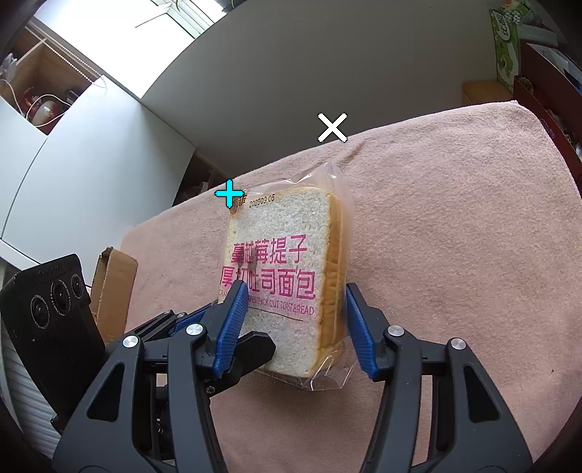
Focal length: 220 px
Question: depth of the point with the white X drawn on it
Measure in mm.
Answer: Looks like 669 mm.

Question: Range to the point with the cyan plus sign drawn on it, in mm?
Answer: 264 mm from the camera.

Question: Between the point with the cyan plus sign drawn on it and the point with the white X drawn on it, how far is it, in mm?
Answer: approx 538 mm

